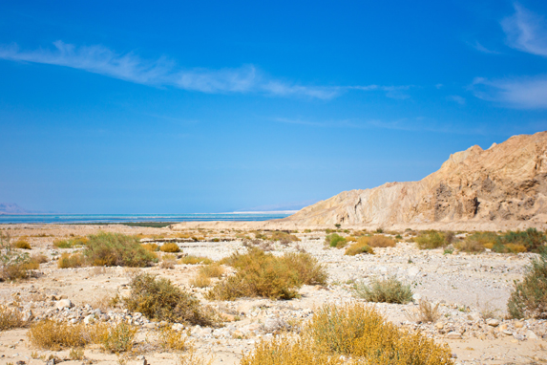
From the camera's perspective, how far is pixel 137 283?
8187 mm

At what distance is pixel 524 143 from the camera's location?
5052cm

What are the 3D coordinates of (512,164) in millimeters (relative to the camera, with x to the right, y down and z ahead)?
(33165, -2421, 48429)

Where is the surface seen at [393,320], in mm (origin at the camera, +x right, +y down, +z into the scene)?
(2627, 3017, 7601)

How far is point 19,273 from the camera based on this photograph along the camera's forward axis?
12069mm

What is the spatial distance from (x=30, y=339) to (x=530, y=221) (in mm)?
50534

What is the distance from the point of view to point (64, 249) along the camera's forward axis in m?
24.7

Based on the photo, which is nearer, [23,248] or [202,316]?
[202,316]

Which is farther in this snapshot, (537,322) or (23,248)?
(23,248)

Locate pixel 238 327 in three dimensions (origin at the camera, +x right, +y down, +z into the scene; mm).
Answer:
(-731, 3000, 7239)

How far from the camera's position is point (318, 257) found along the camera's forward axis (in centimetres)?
2077

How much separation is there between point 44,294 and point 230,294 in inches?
188

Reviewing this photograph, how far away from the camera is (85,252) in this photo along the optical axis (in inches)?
674

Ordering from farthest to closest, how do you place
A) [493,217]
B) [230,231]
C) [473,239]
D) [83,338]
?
[230,231], [493,217], [473,239], [83,338]

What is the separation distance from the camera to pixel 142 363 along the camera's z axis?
5.01 m

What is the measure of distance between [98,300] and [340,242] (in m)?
21.5

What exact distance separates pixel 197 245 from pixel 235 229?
3550cm

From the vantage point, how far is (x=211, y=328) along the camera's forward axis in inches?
282

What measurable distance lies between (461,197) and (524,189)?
748 cm

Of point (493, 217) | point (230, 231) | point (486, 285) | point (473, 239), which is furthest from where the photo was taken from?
point (230, 231)

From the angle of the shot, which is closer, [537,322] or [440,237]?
[537,322]

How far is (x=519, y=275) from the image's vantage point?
12630mm

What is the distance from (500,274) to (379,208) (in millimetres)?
52578
